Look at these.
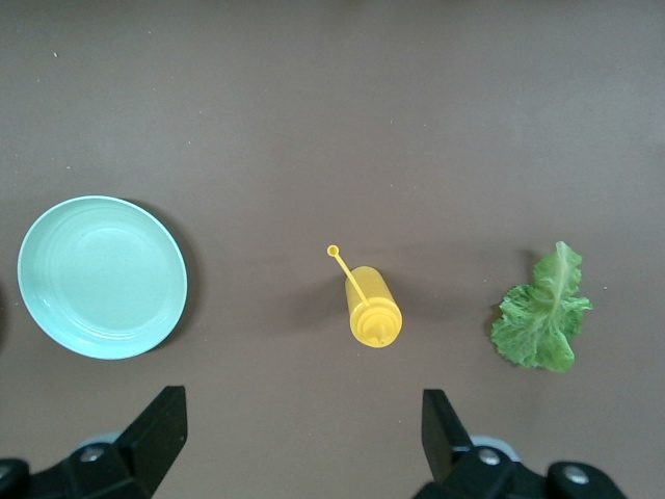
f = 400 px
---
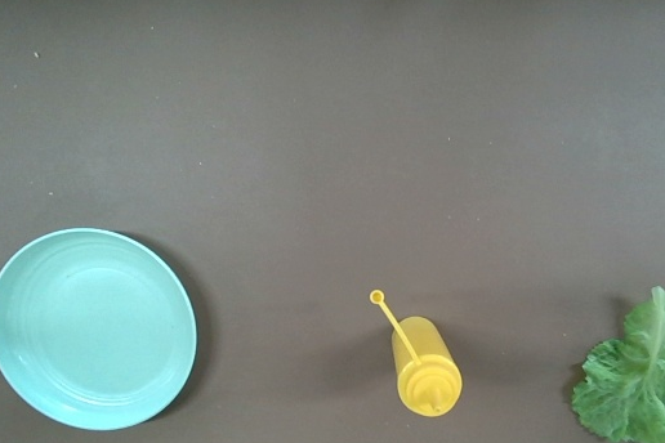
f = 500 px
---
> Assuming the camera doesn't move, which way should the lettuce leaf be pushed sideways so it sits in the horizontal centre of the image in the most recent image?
Left
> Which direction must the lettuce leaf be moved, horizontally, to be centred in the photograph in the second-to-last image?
Left
